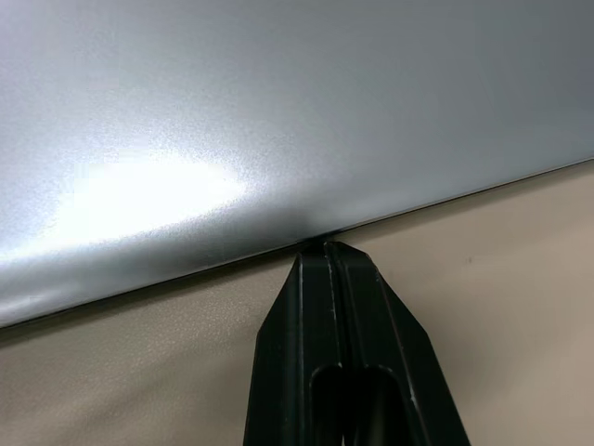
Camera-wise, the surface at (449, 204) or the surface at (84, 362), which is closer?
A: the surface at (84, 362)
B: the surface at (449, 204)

A

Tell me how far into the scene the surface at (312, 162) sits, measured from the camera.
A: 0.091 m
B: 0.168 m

A

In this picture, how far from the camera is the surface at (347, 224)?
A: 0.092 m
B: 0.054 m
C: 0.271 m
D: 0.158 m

A

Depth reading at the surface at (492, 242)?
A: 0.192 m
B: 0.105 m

B

